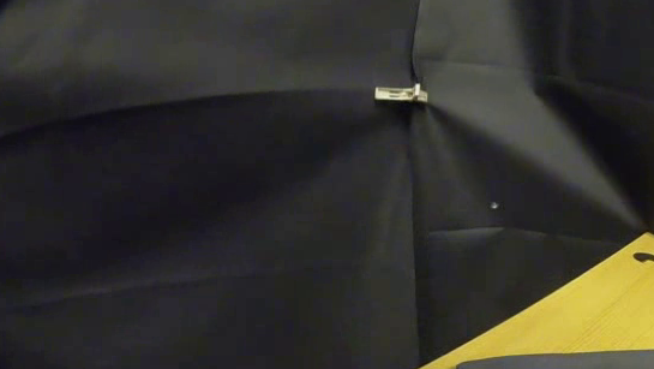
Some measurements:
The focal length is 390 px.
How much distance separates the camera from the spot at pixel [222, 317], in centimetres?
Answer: It's 62.0 cm away.
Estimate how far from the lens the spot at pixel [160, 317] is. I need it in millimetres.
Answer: It's about 590 mm away.
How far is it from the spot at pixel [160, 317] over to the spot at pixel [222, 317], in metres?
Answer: About 0.117 m.
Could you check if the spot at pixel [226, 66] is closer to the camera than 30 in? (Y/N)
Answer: Y
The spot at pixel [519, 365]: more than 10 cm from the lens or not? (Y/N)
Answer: Y
